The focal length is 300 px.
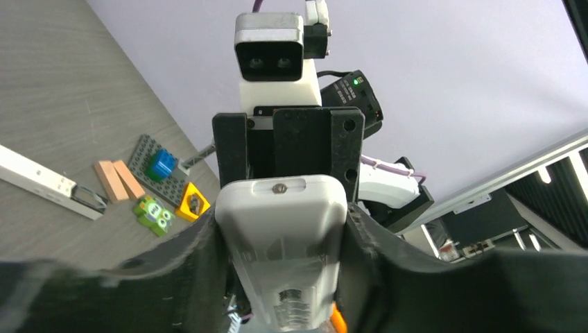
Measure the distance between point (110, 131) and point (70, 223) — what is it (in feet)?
0.722

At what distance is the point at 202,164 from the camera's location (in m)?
0.809

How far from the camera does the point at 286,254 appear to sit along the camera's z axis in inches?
4.57

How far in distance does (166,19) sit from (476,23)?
0.759 meters

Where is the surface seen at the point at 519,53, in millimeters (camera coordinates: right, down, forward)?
(540, -272, 708)

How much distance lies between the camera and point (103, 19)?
0.774 m

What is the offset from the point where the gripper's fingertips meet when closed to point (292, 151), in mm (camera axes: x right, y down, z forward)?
(2, -29, 59)

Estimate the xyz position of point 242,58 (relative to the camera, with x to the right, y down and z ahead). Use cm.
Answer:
(-3.2, -6.8, 18.7)

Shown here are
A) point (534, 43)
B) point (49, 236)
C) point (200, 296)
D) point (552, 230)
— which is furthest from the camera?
point (552, 230)

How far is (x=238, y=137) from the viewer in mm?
194

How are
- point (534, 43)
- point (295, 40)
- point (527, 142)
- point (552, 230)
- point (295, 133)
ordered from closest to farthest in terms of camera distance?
1. point (295, 40)
2. point (295, 133)
3. point (534, 43)
4. point (527, 142)
5. point (552, 230)

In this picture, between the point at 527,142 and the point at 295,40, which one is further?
the point at 527,142

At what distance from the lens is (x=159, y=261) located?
72 mm

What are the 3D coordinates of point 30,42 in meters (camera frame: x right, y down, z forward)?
(-0.463, -0.218, 0.520)

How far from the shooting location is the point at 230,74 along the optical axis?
2.582 ft

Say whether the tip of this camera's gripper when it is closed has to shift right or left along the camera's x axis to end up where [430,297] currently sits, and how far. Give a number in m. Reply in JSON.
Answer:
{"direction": "right", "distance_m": 0.027}

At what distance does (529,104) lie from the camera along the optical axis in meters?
0.740

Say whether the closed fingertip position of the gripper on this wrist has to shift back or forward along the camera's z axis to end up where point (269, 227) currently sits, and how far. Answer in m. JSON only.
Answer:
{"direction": "back", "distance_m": 0.042}

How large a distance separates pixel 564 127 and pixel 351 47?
57.1 centimetres

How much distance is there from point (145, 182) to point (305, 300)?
20.65 inches

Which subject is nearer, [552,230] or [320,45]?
[320,45]

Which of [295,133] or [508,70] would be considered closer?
[295,133]

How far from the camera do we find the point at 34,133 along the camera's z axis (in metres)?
0.444

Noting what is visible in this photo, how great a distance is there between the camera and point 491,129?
769mm

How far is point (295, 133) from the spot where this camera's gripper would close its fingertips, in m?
0.069

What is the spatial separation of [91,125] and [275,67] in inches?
19.81

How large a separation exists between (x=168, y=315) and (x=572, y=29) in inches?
38.29
